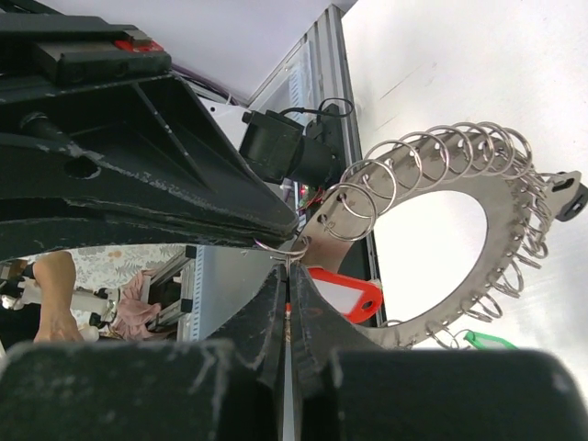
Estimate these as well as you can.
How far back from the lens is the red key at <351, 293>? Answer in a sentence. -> The camera is 17.8 cm from the red key at <351, 293>.
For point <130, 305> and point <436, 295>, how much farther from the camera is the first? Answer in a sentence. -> Point <130, 305> is farther by 63.6 cm.
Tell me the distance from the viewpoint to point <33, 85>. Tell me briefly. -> Looks like 11.8 cm.
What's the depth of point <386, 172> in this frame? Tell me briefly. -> Around 15.1 cm.
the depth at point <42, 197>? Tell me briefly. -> 11.7 cm.
